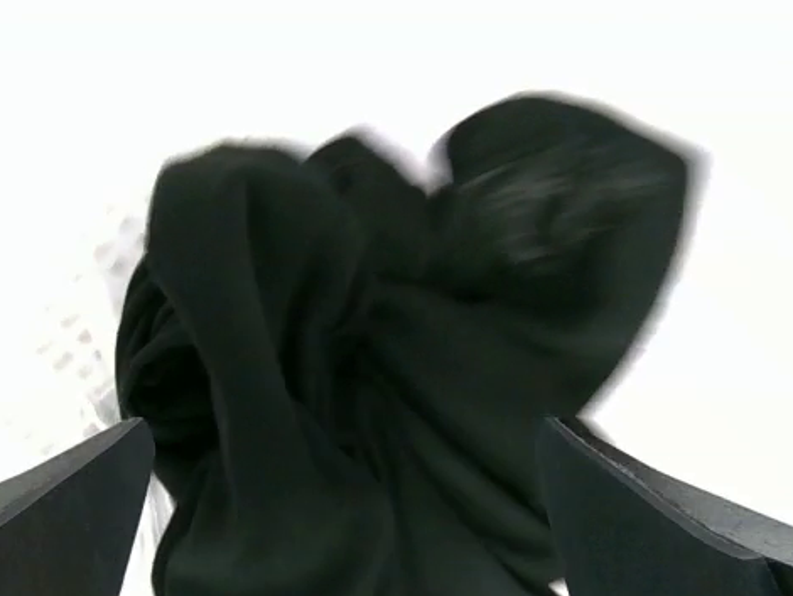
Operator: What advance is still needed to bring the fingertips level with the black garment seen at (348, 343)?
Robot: 3.2 inches
